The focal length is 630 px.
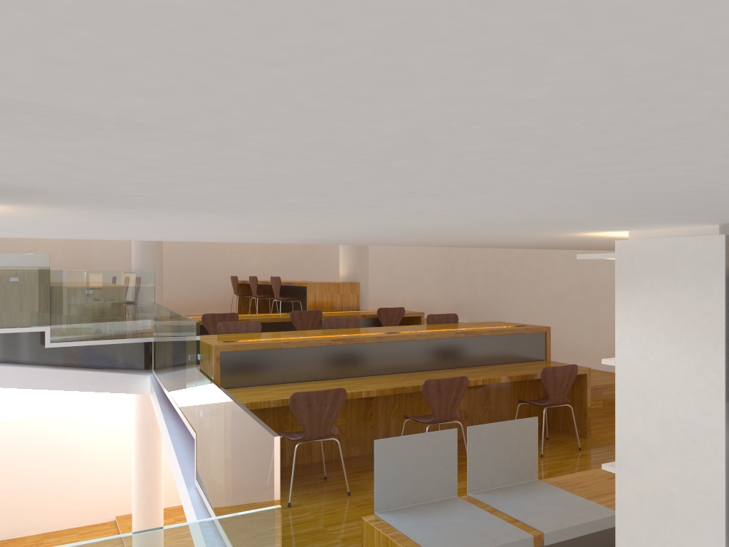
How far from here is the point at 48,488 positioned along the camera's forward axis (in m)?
10.0

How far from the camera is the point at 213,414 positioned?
3.78 m

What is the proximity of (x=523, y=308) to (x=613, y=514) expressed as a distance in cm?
558

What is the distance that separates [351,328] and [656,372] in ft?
13.3

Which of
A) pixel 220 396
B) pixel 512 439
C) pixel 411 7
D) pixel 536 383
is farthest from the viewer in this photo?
pixel 536 383

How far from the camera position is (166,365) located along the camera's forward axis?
601 centimetres

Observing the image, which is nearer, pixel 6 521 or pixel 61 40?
pixel 61 40

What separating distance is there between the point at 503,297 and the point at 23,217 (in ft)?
25.3

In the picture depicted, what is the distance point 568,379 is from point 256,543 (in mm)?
3254

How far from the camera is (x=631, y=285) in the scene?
1.88m

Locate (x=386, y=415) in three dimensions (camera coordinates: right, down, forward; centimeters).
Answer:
(18, 114, 505)

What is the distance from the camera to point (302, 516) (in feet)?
12.1

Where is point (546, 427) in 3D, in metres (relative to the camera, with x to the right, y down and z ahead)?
(1.54, 1.31, 5.35)

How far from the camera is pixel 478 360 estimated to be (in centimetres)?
554

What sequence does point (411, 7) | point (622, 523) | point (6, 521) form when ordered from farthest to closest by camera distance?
point (6, 521), point (622, 523), point (411, 7)

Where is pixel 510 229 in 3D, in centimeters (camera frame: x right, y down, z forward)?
(43, -13, 184)

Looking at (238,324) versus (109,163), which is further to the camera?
(238,324)

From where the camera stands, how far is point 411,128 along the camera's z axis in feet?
1.80

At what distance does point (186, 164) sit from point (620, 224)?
1276mm

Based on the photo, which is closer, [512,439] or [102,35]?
[102,35]

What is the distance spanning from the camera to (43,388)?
261 inches

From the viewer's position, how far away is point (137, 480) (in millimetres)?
8941

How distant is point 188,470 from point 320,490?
116 centimetres
